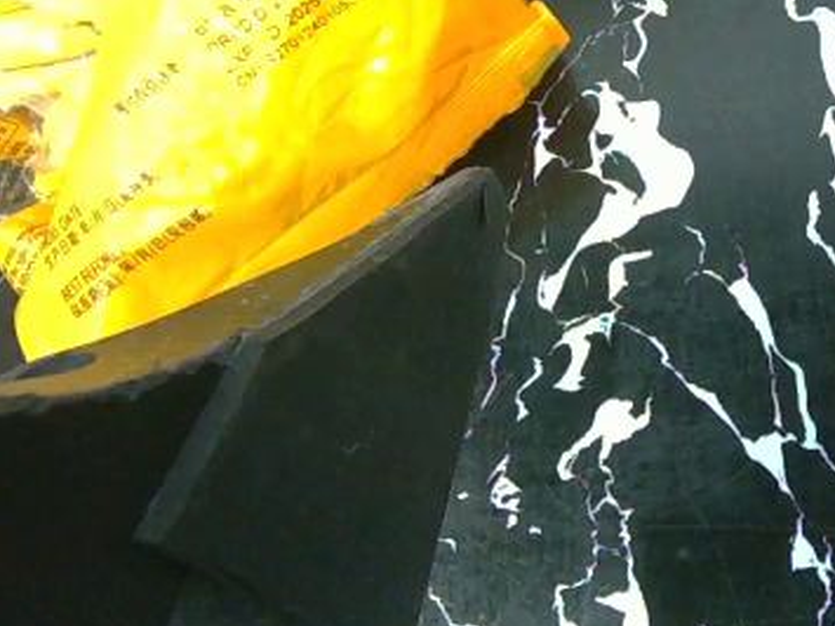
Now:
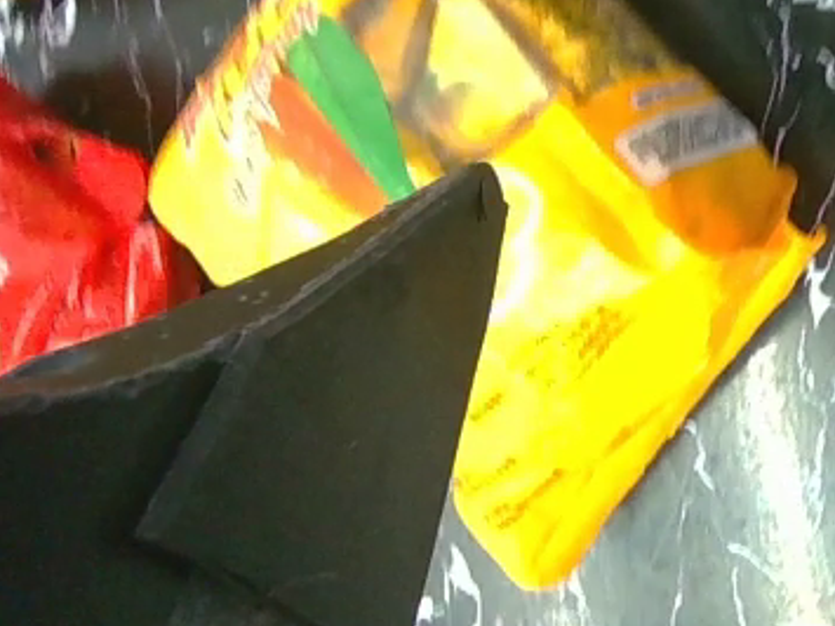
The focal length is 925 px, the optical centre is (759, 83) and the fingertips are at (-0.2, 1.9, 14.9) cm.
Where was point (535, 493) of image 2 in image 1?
[156, 241]
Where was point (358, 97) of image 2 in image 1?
out of view
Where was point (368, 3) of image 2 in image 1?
out of view
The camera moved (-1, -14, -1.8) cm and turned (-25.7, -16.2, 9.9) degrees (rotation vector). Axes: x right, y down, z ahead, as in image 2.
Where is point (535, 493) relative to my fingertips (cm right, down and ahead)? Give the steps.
Match in image 1: (156, 241)
Lens distortion: small
With the camera's turn undone = (156, 241) rotated by (25.7, 16.2, -9.9) degrees = (475, -106)
Disparity in y = -106 - 493 = -599 px
Pixels from centre = -106 - 83 = -189 px
Depth = (focal length * move down - pixels from centre * move ahead) / disparity = (925 * (-14) - (-189) * (-1.8)) / (-599) = (-12950 - 340.2) / (-599) = -13290.2 / (-599) = 22.2 cm
Right of the camera = (x - centre x) * depth / focal length = (535 - 759) * 22.2 / 925 = -5.4 cm
Down from the camera = (y - centre y) * depth / focal length = (493 - 83) * 22.2 / 925 = 9.8 cm
Offset = (right, down, depth) - fingertips = (-5.4, 9.8, 22.2) - (-0.2, 1.9, 14.9) = (-5.2, 7.9, 7.3) cm
Between the fingers? no
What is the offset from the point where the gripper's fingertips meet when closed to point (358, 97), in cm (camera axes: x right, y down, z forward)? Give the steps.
Match in image 1: out of view, so can't triangulate
Depth by eye ~ 19.9 cm
Right of the camera = (x - centre x) * depth / focal length = (358 - 759) * 19.9 / 925 = -8.6 cm
Down from the camera = (y - centre y) * depth / focal length = (97 - 83) * 19.9 / 925 = 0.3 cm
Offset = (right, down, depth) - fingertips = (-8.6, 0.3, 19.9) - (-0.2, 1.9, 14.9) = (-8.4, -1.6, 5.0) cm
Between the fingers? no
